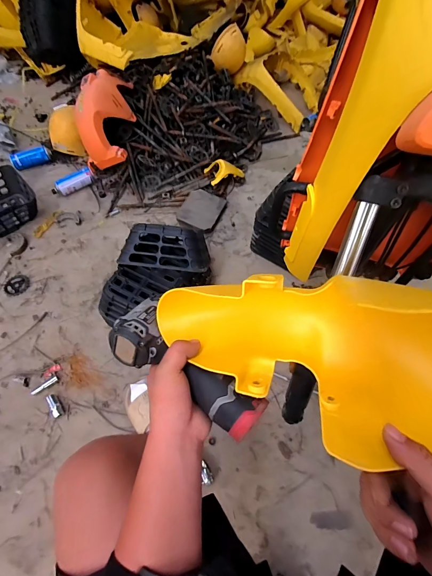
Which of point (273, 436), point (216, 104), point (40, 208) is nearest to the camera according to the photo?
point (273, 436)

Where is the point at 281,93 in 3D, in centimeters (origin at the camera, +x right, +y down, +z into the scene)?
(35.5, -105.7, 165.7)

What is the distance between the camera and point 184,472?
312 millimetres

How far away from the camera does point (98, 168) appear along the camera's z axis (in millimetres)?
1428

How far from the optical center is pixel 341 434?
0.275 m

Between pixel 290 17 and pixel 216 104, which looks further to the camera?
pixel 290 17

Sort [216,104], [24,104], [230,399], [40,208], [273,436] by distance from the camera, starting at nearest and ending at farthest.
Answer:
[230,399]
[273,436]
[40,208]
[216,104]
[24,104]

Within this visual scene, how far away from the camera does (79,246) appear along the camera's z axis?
1207 millimetres

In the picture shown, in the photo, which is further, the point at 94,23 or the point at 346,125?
the point at 94,23

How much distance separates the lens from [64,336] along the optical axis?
3.323ft

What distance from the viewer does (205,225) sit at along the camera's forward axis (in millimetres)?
1263

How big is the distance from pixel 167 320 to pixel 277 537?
75.0 cm

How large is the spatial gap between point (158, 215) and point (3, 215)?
0.602 m

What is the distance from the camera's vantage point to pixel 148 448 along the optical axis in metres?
0.320

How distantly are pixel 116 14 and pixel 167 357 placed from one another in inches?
85.67

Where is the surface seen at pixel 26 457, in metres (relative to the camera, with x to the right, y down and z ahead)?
(-0.514, 0.461, 0.828)

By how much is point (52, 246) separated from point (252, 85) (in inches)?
57.10

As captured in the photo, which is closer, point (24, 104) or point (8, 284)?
point (8, 284)

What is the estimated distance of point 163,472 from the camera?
0.305 metres

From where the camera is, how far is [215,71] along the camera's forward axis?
5.317ft

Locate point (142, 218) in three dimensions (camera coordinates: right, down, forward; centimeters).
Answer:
(-31.4, -29.6, 130.4)

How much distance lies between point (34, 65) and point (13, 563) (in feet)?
7.854

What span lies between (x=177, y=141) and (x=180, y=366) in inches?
53.91
